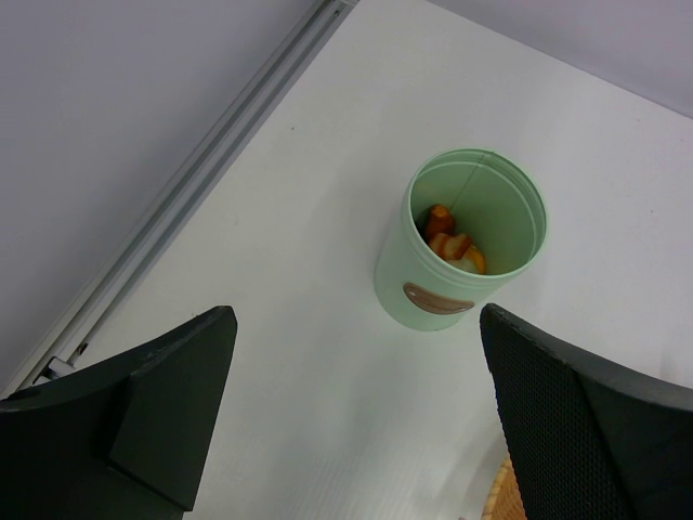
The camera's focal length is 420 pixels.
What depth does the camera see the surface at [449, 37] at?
58.4 centimeters
